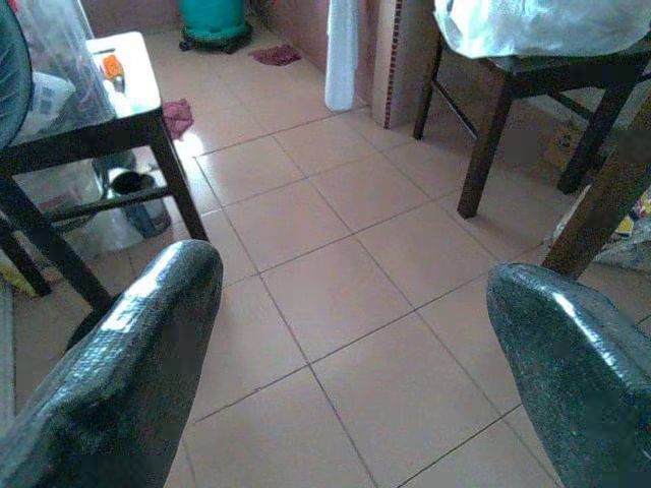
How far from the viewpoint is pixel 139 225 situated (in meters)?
1.01

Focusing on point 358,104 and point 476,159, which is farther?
point 358,104

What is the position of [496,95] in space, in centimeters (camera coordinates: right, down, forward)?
(35.9, -32.1, 88.1)

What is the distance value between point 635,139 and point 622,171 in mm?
57

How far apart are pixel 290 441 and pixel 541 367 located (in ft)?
2.54

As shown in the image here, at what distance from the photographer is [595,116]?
102.6cm

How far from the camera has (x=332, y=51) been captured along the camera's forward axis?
132.1cm

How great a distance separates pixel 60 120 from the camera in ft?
2.19

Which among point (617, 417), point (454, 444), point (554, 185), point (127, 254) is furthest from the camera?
point (554, 185)

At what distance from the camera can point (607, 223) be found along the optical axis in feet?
2.44

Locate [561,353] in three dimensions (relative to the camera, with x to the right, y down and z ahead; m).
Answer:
(0.041, 0.019, 0.073)

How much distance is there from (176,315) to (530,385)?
0.07m

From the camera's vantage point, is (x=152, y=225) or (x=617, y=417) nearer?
(x=617, y=417)

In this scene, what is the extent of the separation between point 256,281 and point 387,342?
1.100 ft

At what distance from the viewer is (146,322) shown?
0.214 ft

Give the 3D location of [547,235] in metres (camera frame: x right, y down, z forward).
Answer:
(0.574, -0.023, 1.080)

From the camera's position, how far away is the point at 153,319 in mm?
66

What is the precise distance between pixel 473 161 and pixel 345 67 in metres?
0.59

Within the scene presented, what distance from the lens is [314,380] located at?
0.83m

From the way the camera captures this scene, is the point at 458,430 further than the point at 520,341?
Yes

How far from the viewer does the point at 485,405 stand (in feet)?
2.63

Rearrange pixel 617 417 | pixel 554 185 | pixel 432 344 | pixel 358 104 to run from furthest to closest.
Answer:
1. pixel 358 104
2. pixel 554 185
3. pixel 432 344
4. pixel 617 417

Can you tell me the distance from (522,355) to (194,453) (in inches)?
31.76
